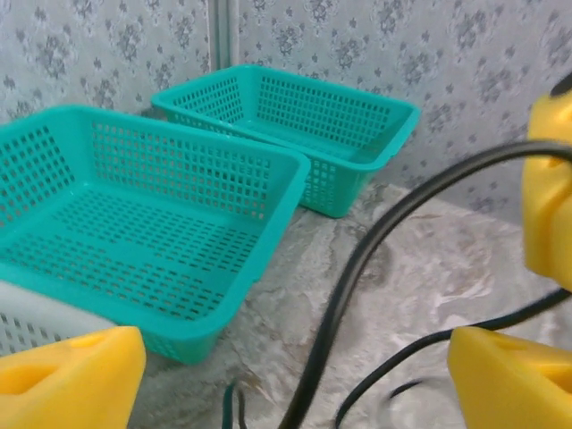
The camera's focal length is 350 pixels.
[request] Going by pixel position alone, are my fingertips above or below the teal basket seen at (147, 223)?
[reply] below
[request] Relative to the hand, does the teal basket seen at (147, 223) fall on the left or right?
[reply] left
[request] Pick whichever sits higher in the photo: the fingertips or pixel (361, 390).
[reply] the fingertips
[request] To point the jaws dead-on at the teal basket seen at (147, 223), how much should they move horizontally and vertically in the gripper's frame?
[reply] left: 7.2 inches / down: 5.0 inches
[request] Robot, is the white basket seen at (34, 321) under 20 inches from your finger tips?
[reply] yes
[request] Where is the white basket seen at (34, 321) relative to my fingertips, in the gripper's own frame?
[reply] left: 6.4 inches / down: 3.2 inches / forward: 3.8 inches
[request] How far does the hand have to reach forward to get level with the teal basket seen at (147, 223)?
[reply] 12.6 inches
